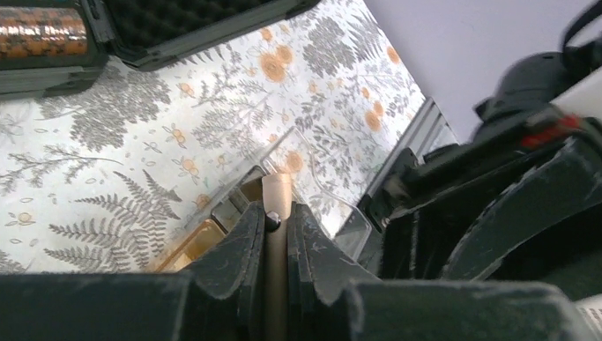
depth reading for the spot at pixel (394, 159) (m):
0.680
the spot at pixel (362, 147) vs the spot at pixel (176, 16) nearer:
spot at pixel (176, 16)
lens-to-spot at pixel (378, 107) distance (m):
0.703
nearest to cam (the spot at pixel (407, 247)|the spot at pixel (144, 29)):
spot at pixel (407, 247)
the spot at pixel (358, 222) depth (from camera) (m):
0.561
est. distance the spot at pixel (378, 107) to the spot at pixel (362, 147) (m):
0.116
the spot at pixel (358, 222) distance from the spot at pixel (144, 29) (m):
0.378
